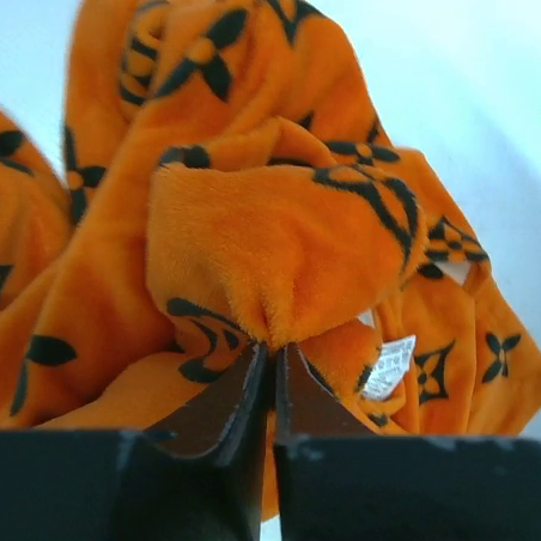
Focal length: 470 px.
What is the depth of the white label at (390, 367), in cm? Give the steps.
Real span ≈ 4.9 cm
Edge pixels: (376, 400), (404, 338)
Span in the image = √((404 − 376)² + (400 − 338)²) = 68 px
Depth = focal length × real span / span in the image = 470 × 4.9 / 68 = 33.9 cm
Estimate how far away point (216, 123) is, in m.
0.241
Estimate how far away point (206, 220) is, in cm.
15.5
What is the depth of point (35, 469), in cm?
3.2
